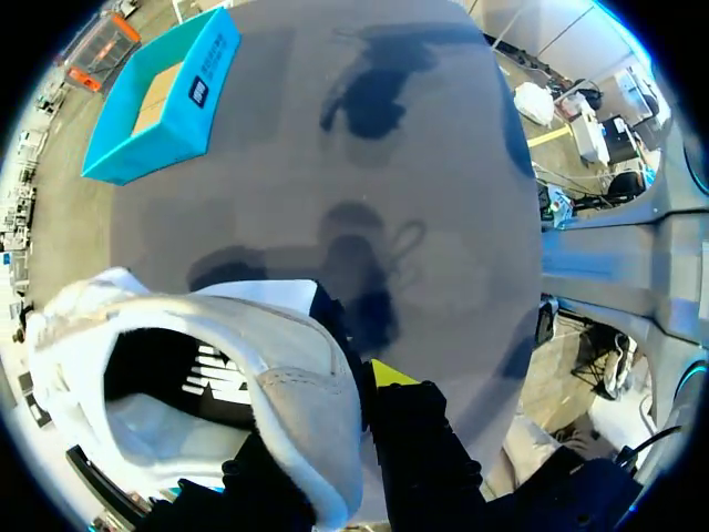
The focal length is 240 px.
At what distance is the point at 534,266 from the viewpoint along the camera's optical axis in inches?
14.05

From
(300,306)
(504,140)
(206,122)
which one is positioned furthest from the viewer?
(504,140)

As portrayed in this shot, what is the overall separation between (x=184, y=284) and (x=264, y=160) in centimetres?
26.1

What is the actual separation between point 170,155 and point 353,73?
0.375 meters

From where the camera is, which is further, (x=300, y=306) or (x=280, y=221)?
(x=280, y=221)

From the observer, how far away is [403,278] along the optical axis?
0.353 meters

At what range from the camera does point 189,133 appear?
0.878 feet

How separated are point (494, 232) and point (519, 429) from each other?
813 mm

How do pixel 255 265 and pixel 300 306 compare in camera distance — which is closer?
pixel 300 306

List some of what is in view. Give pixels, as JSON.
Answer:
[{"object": "soft white fabric shoe", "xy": [194, 356]}]

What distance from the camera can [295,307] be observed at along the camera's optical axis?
110 mm

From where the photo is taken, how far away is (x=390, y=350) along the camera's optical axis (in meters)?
0.360

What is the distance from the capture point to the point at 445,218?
13.71 inches

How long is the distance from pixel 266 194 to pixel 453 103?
38.6cm

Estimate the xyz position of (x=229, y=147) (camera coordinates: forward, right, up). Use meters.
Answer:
(0.332, -0.218, 0.219)

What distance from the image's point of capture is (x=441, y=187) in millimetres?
345

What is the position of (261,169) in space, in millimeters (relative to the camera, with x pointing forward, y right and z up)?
(337, -148, 168)

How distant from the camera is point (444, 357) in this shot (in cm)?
36.3
